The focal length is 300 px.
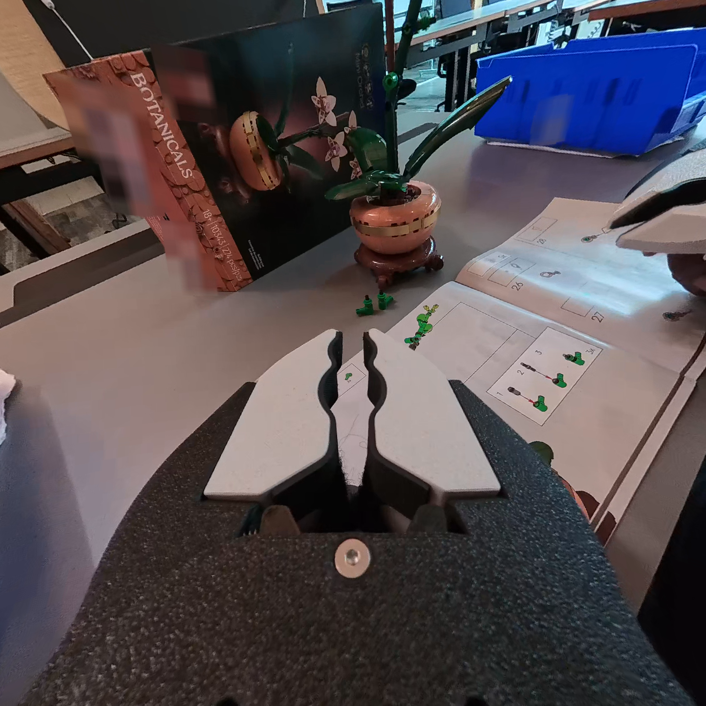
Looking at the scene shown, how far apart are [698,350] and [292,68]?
0.39 m

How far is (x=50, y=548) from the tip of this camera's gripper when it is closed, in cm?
22.0

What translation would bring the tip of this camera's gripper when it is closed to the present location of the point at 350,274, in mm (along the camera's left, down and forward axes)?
(3, -77, 179)

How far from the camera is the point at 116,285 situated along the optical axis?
389mm

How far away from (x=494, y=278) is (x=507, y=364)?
3.90 inches

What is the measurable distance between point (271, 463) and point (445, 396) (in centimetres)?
5.2

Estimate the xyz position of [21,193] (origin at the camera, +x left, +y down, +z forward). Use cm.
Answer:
(131.5, -63.0, 117.3)

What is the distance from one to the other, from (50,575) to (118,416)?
0.10 m

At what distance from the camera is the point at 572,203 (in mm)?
338

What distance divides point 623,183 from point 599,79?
0.464 ft

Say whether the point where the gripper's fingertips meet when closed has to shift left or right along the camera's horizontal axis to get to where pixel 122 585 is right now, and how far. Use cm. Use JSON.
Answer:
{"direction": "left", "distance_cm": 3.9}

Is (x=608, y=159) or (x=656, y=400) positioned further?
(x=608, y=159)

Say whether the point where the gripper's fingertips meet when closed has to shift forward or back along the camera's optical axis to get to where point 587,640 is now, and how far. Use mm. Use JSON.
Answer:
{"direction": "back", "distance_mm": 103}

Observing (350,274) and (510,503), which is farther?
(350,274)

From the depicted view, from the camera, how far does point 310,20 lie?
258mm

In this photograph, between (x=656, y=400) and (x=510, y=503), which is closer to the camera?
(x=510, y=503)

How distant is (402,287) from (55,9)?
374 millimetres

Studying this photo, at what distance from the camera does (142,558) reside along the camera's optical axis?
54 millimetres

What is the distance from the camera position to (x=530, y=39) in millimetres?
2958

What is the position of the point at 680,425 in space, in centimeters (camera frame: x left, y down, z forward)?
(-18.5, 4.1, 16.7)

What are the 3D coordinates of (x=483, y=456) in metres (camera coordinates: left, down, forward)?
(-0.031, 0.025, 0.071)

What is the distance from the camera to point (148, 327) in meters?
0.31

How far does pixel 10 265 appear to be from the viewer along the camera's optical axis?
234.7 cm

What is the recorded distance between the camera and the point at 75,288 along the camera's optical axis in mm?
402

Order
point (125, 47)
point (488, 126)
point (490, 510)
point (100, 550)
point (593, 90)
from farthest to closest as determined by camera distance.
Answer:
point (488, 126), point (593, 90), point (125, 47), point (100, 550), point (490, 510)

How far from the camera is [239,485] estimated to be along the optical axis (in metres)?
0.07

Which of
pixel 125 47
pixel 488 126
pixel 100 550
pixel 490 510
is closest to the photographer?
pixel 490 510
